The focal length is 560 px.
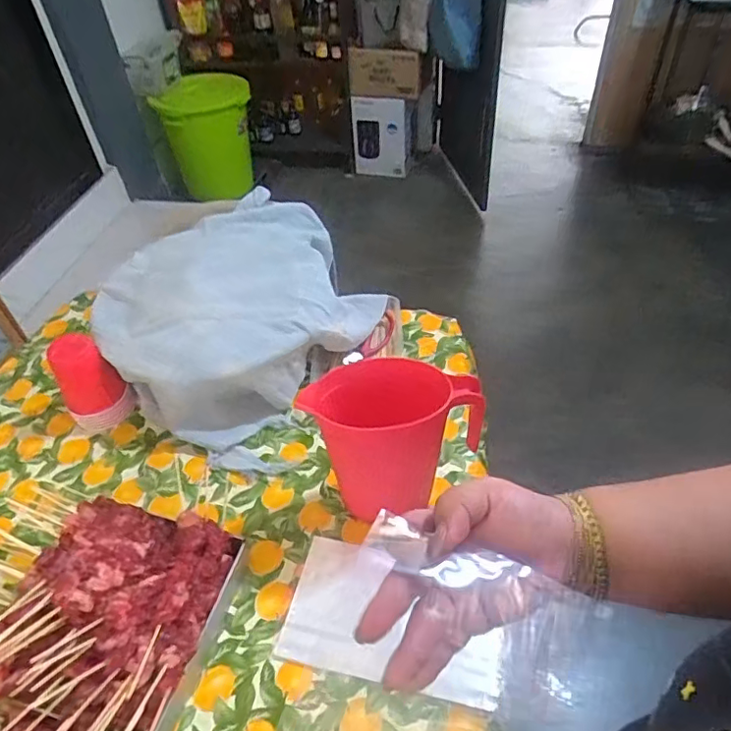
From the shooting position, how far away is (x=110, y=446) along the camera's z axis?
2.862ft

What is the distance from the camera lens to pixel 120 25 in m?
2.132

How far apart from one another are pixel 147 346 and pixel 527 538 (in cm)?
64.5

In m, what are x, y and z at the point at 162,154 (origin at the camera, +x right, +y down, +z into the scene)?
(-0.850, -0.883, 2.329)

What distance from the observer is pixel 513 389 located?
1.697 meters

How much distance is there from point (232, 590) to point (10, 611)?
0.240 meters

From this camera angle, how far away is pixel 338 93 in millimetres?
2687

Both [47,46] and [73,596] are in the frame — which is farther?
[47,46]

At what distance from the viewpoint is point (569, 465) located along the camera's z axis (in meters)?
1.709

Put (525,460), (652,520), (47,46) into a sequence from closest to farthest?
1. (652,520)
2. (525,460)
3. (47,46)

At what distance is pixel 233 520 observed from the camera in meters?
0.780

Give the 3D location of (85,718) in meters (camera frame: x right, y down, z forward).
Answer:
(-0.289, 0.365, 0.574)

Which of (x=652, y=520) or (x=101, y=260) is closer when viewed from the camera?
(x=652, y=520)

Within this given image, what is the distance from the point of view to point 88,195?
2.207m

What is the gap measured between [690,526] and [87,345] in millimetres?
823

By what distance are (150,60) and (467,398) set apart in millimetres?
2265

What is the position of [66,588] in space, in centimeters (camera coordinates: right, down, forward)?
(-32.5, 24.2, 60.3)

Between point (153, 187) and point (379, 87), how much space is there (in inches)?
43.14

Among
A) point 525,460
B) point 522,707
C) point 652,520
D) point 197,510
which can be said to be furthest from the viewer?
point 525,460

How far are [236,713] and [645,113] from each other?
2.627 meters

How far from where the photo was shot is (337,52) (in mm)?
2490

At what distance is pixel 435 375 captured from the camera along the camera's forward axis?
639 mm
